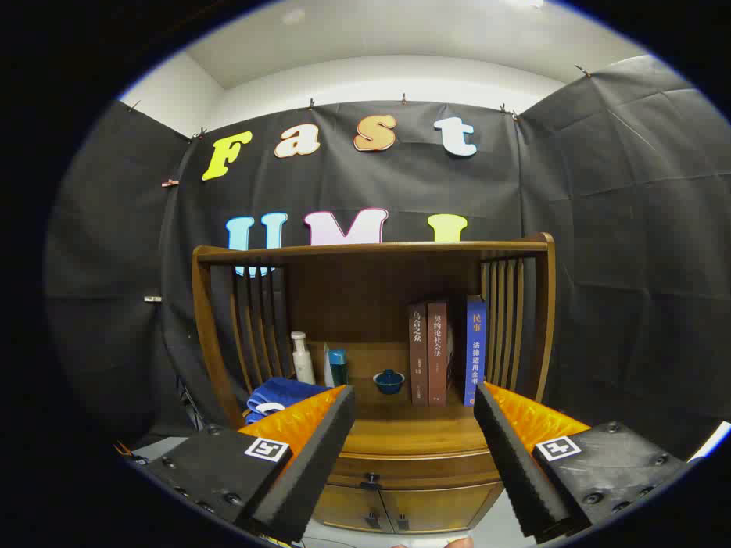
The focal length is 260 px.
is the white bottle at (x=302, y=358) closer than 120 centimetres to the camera yes
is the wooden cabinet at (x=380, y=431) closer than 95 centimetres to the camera yes
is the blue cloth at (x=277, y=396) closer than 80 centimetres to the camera yes
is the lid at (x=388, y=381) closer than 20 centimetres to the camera no
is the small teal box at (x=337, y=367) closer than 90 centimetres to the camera yes
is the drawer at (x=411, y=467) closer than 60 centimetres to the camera yes
